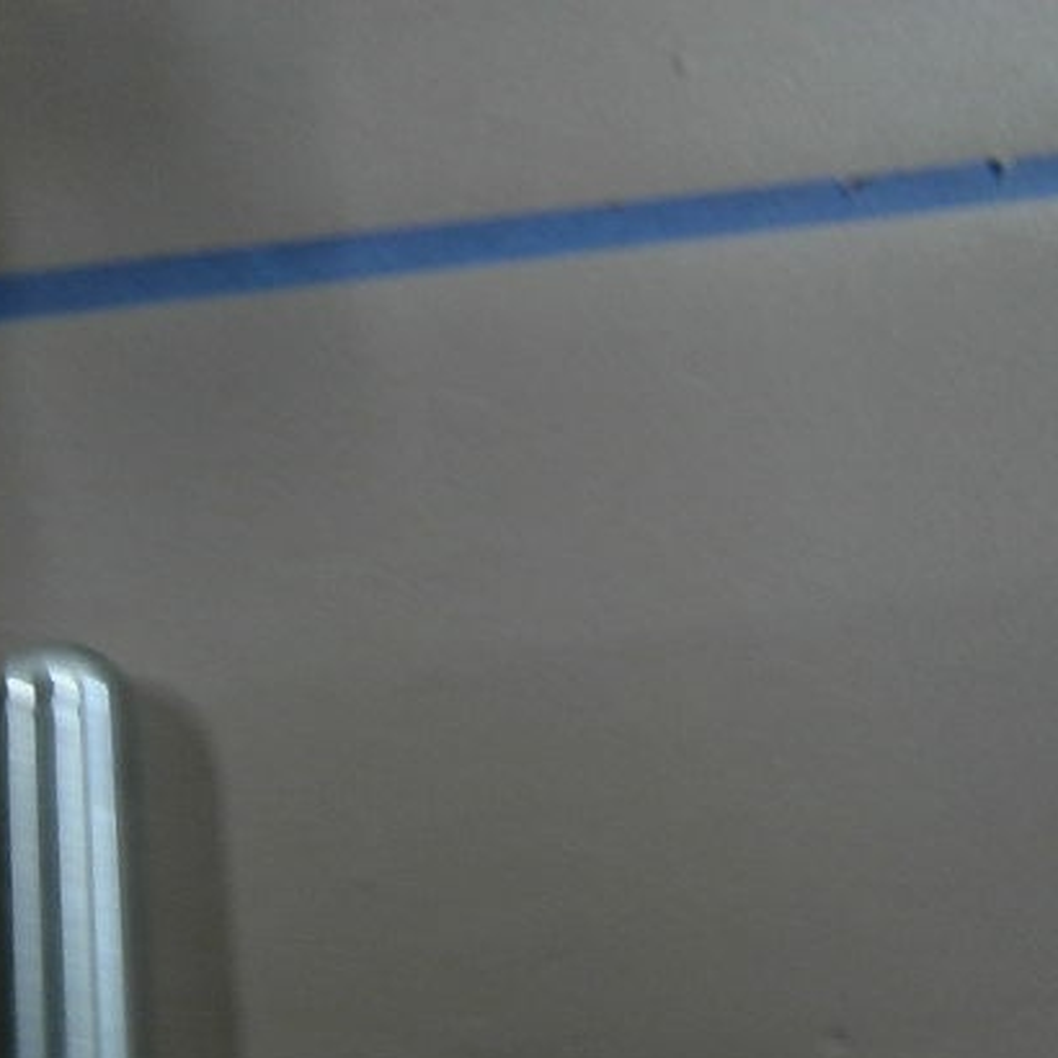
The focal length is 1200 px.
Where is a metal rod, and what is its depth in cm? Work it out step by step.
Pixel: (58, 695)
Endpoints: (8, 946), (124, 941)
Size in pixels = √((124 - 8)² + (946 - 941)²) = 116 px
Actual size ≈ 1.9 cm
Depth = focal length · actual size / size in pixels = 1200 · 1.9 / 116 = 19.7 cm
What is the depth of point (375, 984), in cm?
21.2
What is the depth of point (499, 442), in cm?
22.7
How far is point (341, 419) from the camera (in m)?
0.226
